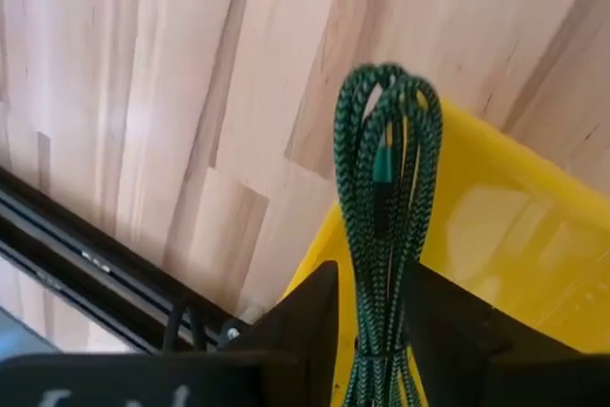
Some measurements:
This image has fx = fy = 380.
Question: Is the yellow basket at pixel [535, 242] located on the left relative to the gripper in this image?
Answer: no

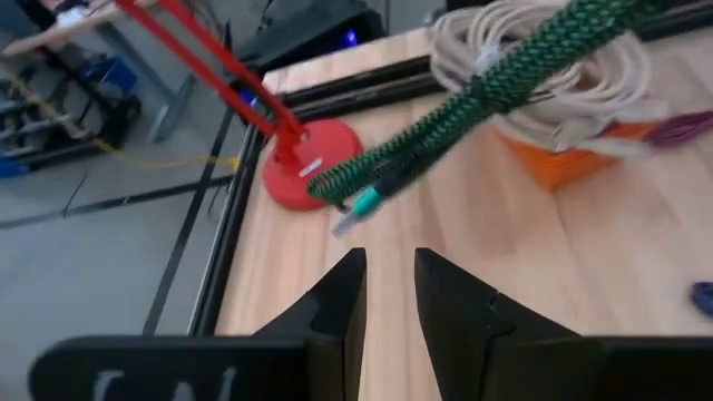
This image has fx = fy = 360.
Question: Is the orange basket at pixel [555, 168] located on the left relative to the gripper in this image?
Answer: no

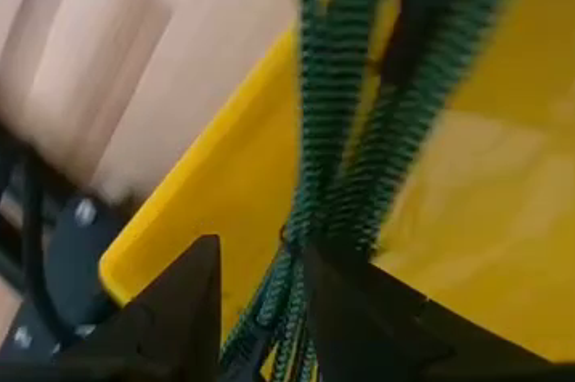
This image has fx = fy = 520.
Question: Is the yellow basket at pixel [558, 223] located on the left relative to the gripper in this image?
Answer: no

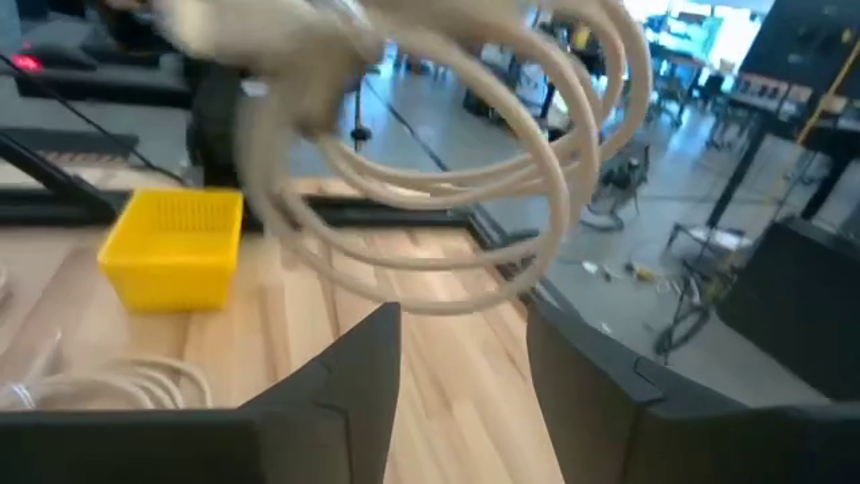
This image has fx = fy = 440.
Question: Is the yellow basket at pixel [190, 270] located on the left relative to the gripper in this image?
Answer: yes

